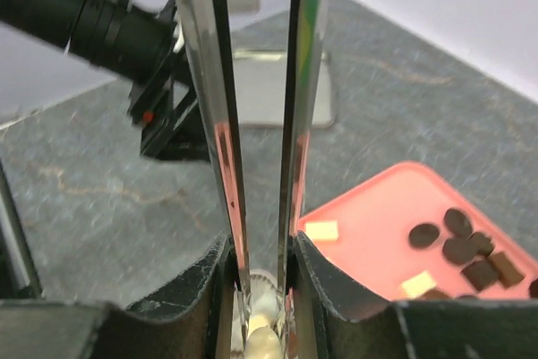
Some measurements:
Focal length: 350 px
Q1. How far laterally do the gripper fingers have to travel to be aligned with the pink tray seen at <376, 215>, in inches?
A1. right by 5.2 inches

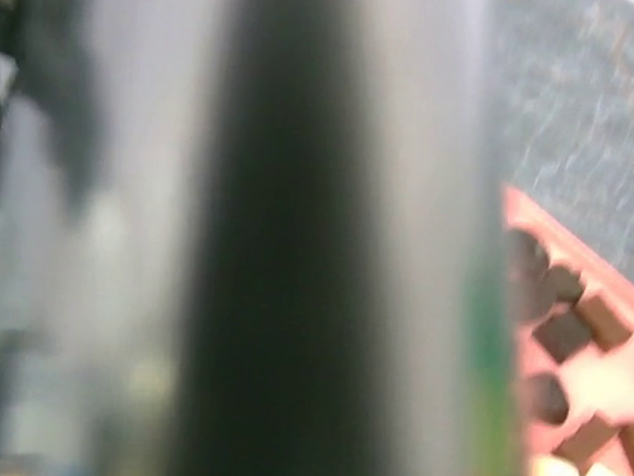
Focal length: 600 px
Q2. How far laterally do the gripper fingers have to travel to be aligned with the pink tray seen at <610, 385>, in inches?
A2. right by 8.6 inches

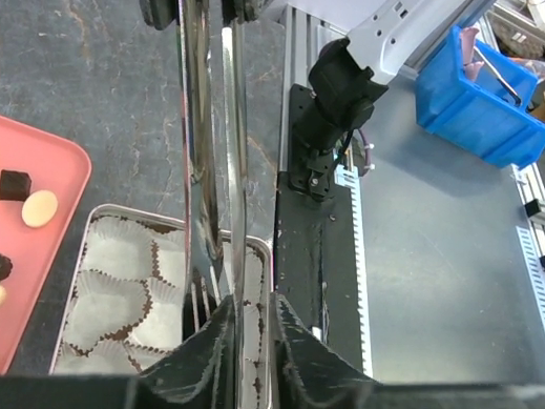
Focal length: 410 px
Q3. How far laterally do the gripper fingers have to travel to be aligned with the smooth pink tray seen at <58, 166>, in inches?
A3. left by 8.2 inches

